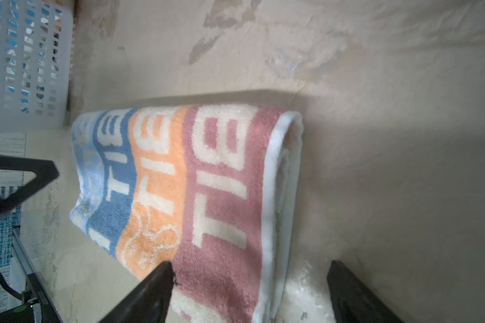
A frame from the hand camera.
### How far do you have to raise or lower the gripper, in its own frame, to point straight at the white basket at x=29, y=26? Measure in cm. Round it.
Move 13 centimeters up.

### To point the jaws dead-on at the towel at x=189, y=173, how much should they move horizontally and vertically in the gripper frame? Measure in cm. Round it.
You'd move 4 centimeters left and 3 centimeters up.

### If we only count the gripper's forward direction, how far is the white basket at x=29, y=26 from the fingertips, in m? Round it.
0.23 meters or so.

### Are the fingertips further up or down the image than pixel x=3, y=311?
The fingertips are further up in the image.

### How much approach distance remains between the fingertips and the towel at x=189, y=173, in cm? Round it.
Approximately 5 centimeters.

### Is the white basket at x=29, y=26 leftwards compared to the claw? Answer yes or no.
yes

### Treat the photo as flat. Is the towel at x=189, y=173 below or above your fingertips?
In the photo, the towel at x=189, y=173 is above the fingertips.

